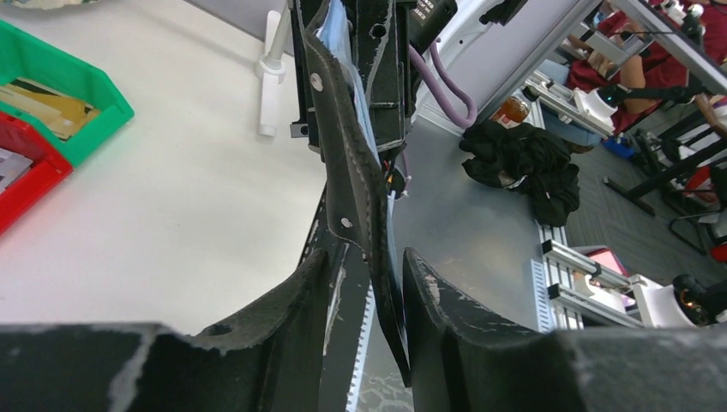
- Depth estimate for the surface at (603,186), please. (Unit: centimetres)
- 321.6 centimetres
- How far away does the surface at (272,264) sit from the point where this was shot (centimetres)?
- 53.1 centimetres
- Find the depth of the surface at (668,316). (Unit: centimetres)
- 80.4 centimetres
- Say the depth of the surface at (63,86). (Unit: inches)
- 19.9 inches
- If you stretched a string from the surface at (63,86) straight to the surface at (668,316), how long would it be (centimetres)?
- 118.5 centimetres
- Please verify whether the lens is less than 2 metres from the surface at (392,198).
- Yes
